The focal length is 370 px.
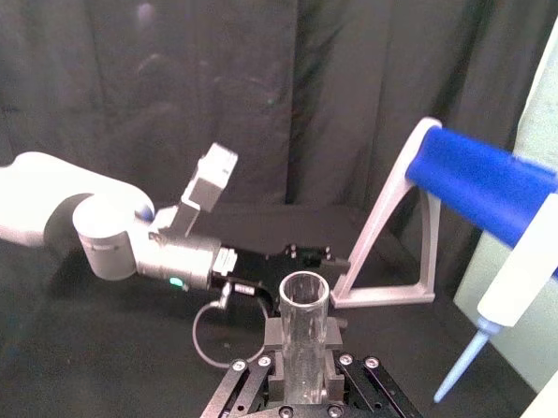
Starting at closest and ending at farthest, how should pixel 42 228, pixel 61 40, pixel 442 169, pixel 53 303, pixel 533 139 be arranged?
pixel 42 228 → pixel 442 169 → pixel 53 303 → pixel 61 40 → pixel 533 139

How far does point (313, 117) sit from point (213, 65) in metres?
0.232

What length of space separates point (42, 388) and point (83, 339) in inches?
2.72

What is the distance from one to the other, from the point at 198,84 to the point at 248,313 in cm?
46.8

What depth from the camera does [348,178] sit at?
2.859ft

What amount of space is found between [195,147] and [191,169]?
0.053 metres

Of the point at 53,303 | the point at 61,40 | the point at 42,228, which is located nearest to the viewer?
the point at 42,228

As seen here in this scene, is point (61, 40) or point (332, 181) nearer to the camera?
point (61, 40)

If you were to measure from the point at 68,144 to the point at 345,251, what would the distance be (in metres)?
0.610

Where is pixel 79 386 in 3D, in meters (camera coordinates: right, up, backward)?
(-0.209, -0.186, -0.379)

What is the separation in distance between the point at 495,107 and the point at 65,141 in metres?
0.915

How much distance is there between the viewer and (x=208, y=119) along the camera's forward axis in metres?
0.764

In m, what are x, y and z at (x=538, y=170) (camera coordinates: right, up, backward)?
(0.219, 0.032, -0.311)

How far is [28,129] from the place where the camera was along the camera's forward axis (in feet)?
2.438

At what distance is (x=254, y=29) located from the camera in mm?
694

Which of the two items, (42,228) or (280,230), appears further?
(280,230)

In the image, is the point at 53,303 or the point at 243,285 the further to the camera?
the point at 53,303

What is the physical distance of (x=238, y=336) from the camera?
0.466 metres

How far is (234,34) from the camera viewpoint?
0.696 m

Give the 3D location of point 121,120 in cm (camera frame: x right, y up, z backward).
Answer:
(-32.4, 18.3, -75.0)

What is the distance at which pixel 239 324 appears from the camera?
1.592ft

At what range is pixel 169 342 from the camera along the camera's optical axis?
446 millimetres

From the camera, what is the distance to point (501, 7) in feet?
2.340
